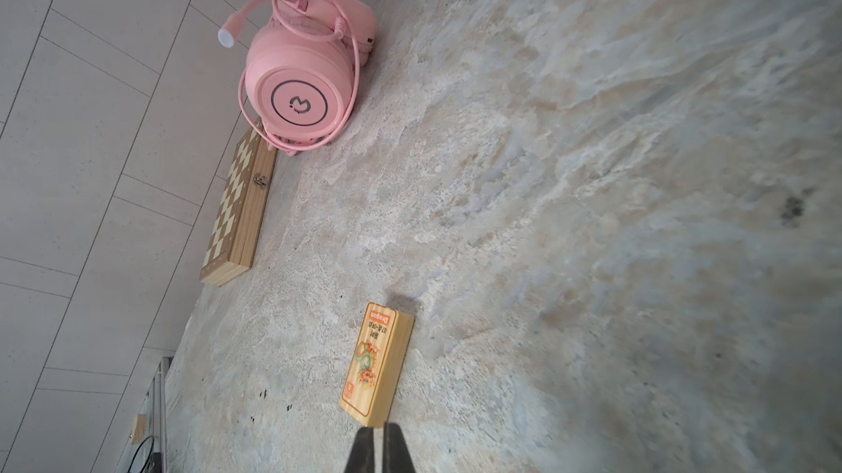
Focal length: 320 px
Hand placement for shoving the pink headphones at pixel [310, 49] toward the gripper: right or left side of it, from the camera's view?
Answer: left
Would an on-camera flash light the pink headphones at pixel [310, 49] more strongly than the small printed wooden block at pixel [371, 383]?
Answer: no
Viewing the camera frame correctly, on which side of the gripper is the pink headphones at pixel [310, 49], left or right?
Answer: left
